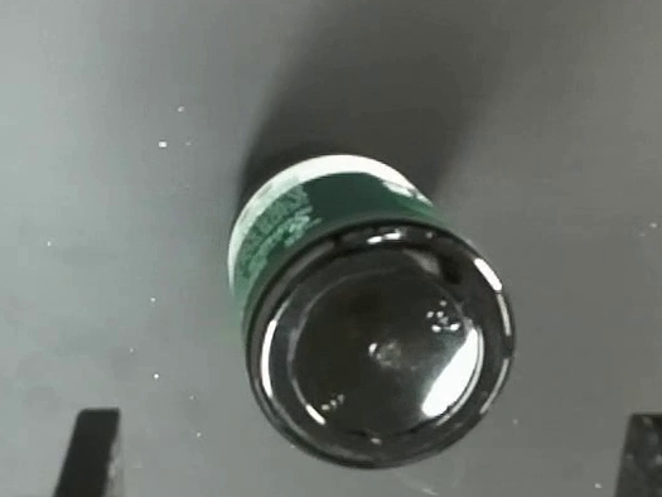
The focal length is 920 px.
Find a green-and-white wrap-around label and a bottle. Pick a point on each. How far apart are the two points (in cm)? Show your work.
Green-and-white wrap-around label: at (336, 193), depth ≈ 23.3 cm
Bottle: at (376, 315), depth ≈ 20.9 cm
Difference across the image ≈ 3.2 cm
Depth difference = 23.3 − 20.9 = 2.4 cm
Total distance = √(difference across the image² + depth difference²) = √(3.2² + 2.4²) = 4.0 cm
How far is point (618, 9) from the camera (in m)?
0.30
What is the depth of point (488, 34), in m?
0.30
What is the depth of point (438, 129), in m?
0.31
